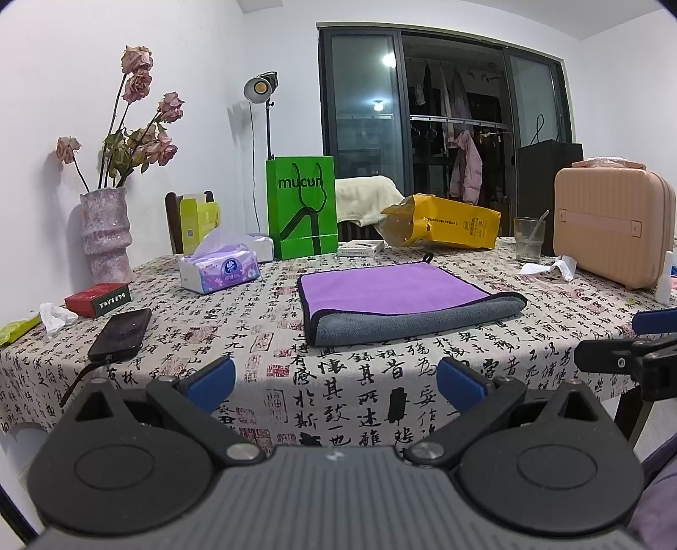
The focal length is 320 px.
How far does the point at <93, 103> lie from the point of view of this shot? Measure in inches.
22.0 inches
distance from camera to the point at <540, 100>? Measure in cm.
215.0 centimetres
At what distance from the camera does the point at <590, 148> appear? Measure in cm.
214.9 centimetres
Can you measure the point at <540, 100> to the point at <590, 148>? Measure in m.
0.699 metres
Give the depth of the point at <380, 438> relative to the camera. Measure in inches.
12.1 inches
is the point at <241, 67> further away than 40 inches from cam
Yes
